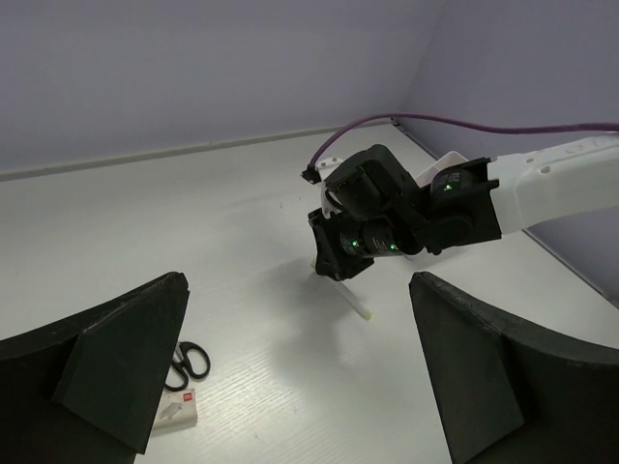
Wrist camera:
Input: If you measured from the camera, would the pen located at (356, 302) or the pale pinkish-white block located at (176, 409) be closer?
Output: The pale pinkish-white block
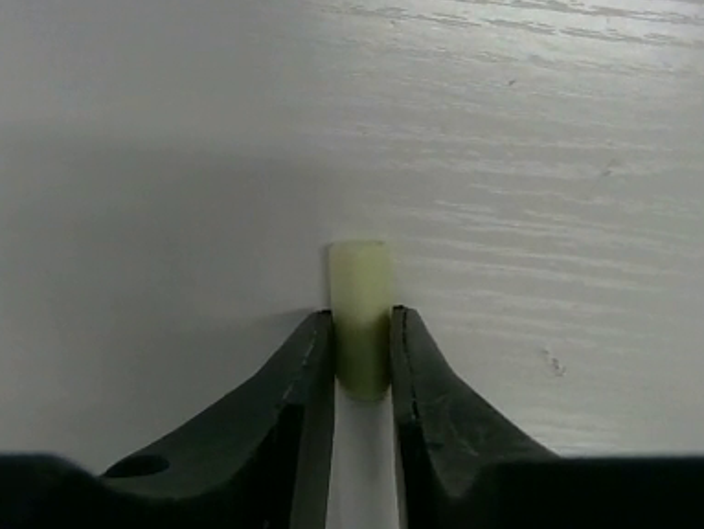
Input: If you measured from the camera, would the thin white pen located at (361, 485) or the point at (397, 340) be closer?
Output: The point at (397, 340)
